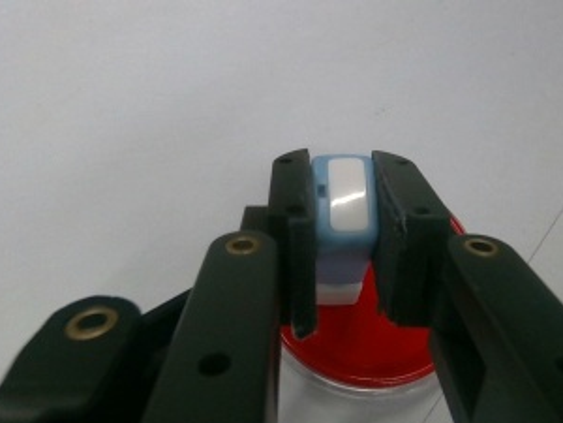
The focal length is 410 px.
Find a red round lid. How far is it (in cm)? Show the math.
Position in the image: (365, 352)
Edge pixels: (334, 307), (389, 385)
Span in pixels = sqrt((389 - 334)**2 + (385 - 307)**2) = 95 px
Physical span ~ 2.8 cm
Distance from the camera = focal length * physical span / span in pixels = 410 * 2.8 / 95 = 12.1 cm
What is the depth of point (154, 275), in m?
0.146
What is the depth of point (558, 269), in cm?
15.5
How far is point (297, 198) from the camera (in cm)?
9.1
